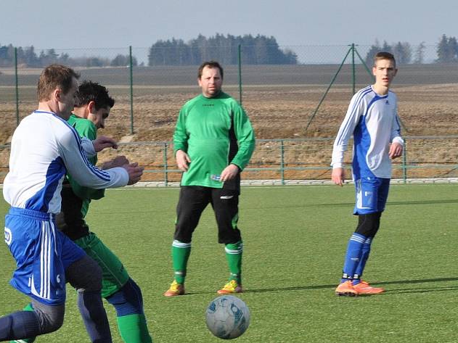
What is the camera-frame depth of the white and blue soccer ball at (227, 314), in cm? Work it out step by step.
Edges: (204, 317), (250, 317)
Actual size parallel to the image plane ≈ 27.9 cm
Apparent size = 250 - 204 = 46 px
Focal length ≈ 1810 px
Distance = focal length * actual size / apparent size = 1810 * 27.9 / 46 = 1097.8 cm
